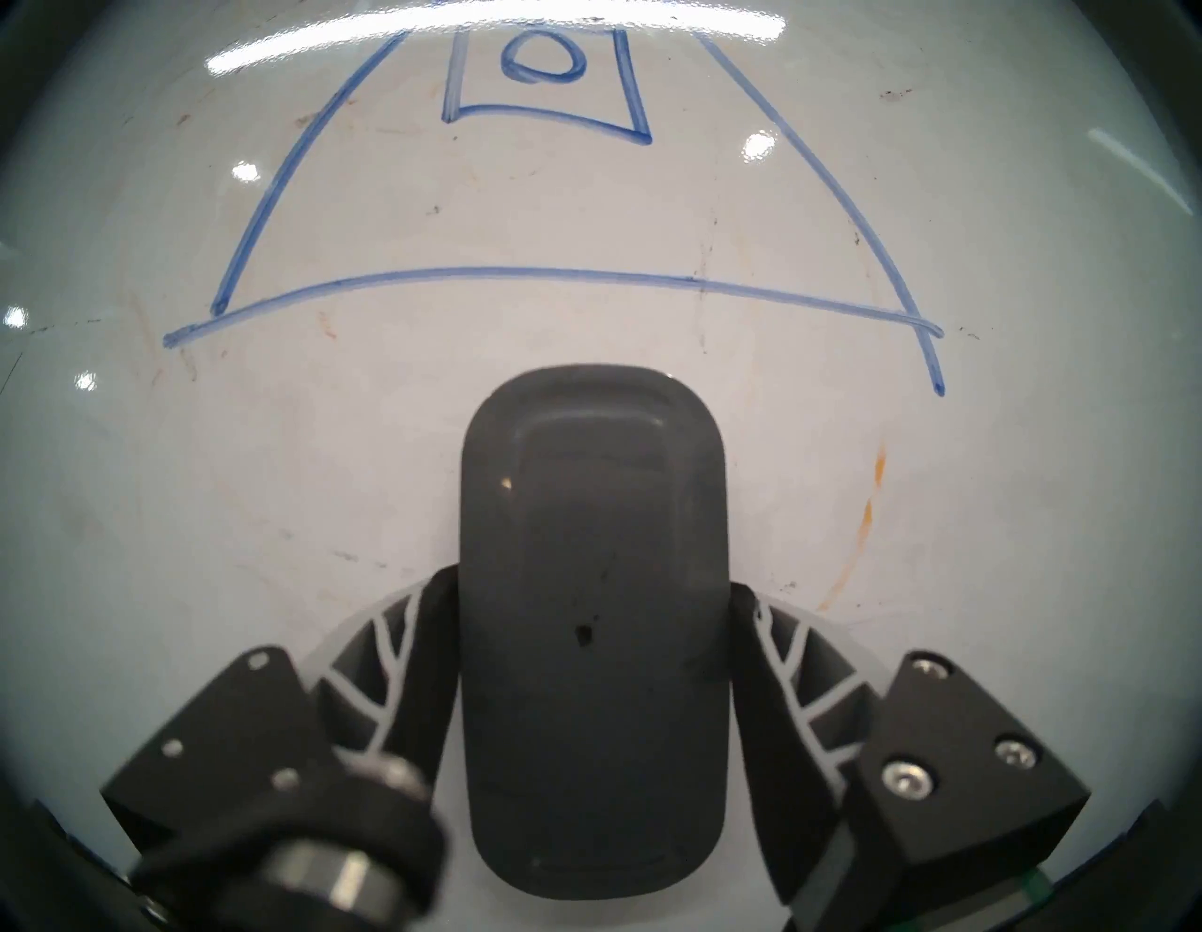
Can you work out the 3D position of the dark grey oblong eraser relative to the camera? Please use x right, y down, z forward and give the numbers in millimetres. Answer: (0, 22, 94)
